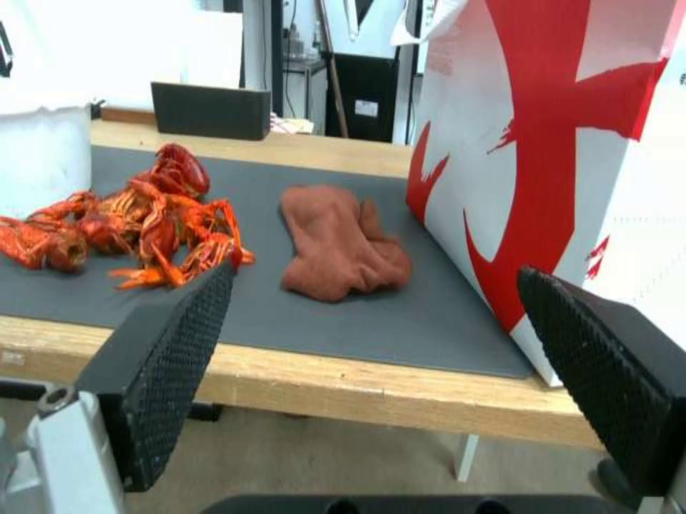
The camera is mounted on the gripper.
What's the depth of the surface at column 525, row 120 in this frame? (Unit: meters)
0.257 m

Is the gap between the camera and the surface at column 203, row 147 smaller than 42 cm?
nope

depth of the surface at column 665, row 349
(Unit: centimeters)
8.1 cm

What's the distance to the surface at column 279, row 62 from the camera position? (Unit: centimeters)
137.8 cm

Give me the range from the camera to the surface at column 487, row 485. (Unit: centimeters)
110.9 cm

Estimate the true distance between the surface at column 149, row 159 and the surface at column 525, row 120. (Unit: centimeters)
58.1 cm

